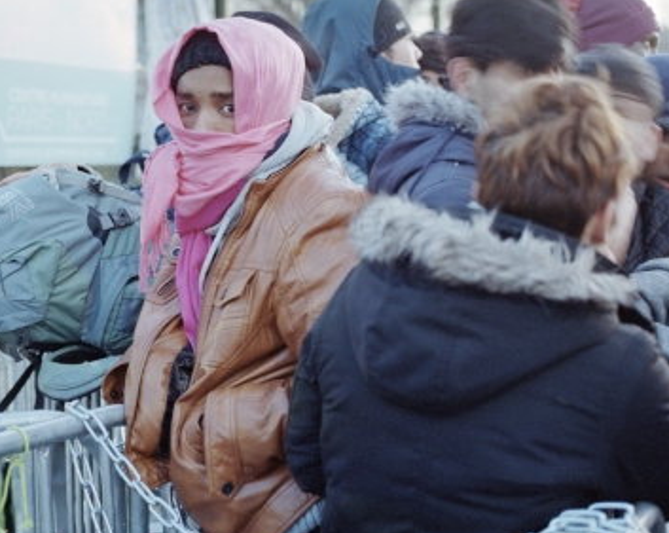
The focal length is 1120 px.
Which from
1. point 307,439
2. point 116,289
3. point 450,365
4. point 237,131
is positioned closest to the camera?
point 450,365

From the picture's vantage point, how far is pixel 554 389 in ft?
5.97

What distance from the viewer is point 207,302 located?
257 centimetres

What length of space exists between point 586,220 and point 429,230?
0.84 ft

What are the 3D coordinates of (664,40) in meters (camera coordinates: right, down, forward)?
(3.47, -2.37, 11.71)

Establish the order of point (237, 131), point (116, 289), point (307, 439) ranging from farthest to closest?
point (116, 289) > point (237, 131) > point (307, 439)

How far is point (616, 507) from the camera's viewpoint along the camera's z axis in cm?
191

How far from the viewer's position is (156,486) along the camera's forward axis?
274cm

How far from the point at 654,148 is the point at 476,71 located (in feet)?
1.84

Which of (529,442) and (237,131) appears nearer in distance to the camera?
(529,442)

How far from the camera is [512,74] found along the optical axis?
94.2 inches

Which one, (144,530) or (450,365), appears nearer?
(450,365)

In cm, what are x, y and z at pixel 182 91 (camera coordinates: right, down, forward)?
(-38, -44, 283)

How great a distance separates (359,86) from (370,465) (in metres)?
2.64

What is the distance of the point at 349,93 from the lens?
381cm

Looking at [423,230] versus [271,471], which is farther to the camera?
[271,471]

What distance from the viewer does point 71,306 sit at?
3.32 meters

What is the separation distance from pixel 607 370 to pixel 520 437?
0.18 meters

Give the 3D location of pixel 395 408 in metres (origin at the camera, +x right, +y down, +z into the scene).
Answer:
(0.10, 0.25, 1.95)

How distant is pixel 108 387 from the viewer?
300 cm

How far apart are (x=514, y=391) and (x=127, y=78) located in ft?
13.7

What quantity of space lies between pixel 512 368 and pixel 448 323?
0.41 ft

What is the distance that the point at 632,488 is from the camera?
1944 mm
